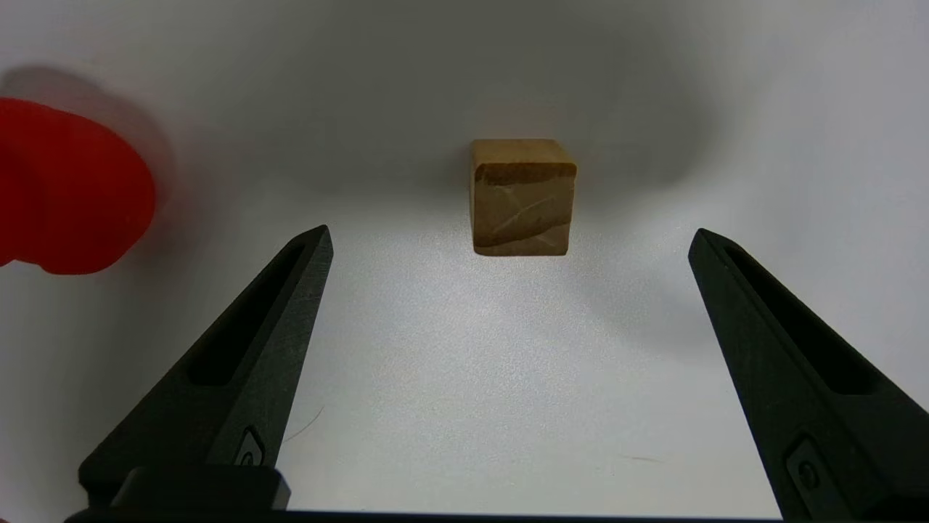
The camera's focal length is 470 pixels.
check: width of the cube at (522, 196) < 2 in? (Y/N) Y
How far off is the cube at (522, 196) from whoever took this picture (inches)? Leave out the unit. 4.7
